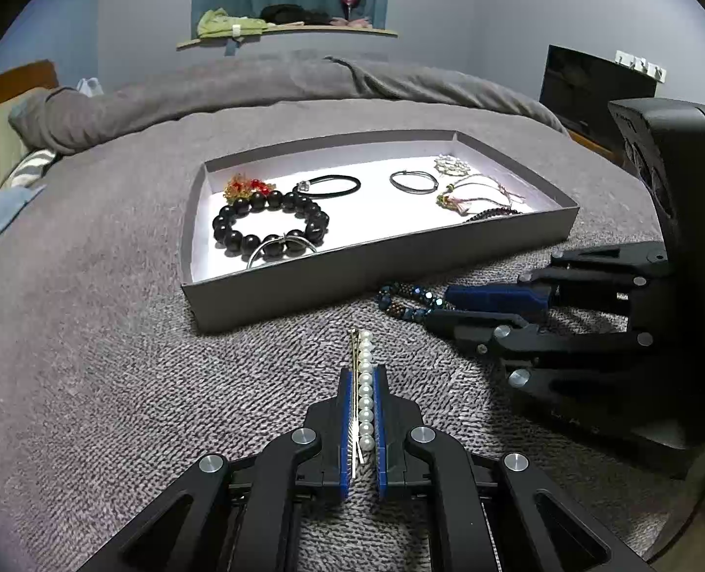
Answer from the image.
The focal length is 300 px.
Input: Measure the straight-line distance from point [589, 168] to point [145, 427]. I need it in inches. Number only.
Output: 28
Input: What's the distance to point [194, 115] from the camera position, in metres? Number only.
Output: 0.58
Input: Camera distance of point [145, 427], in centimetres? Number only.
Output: 9
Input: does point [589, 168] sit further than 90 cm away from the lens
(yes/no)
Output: No.
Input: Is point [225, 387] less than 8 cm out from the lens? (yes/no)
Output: No.
